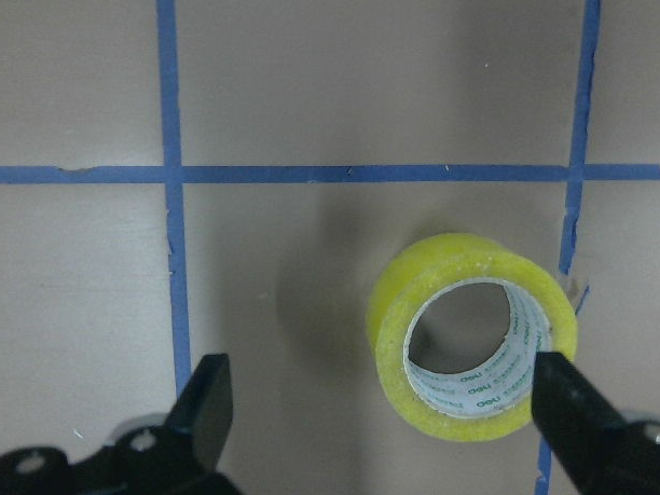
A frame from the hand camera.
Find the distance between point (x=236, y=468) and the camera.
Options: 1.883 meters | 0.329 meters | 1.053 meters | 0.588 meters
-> 0.329 meters
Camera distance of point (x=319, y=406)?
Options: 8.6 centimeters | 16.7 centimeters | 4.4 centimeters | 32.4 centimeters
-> 32.4 centimeters
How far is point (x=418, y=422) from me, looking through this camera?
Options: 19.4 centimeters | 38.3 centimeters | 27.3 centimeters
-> 27.3 centimeters
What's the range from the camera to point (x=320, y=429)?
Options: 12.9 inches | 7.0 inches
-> 12.9 inches
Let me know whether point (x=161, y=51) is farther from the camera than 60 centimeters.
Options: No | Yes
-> No
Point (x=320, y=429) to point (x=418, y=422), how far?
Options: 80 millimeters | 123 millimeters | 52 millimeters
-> 80 millimeters
